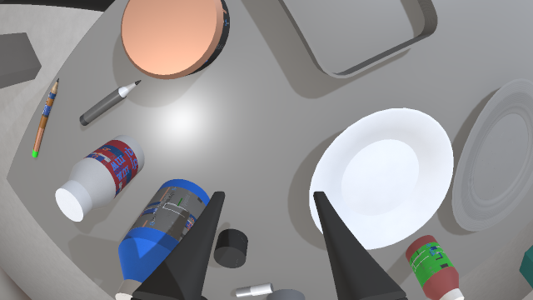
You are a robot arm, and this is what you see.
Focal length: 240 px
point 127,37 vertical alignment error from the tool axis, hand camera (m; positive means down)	-0.10
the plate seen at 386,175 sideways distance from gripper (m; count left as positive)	-0.12
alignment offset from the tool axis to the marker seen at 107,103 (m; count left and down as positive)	(+0.15, -0.04)
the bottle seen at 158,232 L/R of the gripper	left
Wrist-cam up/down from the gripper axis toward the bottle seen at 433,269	down
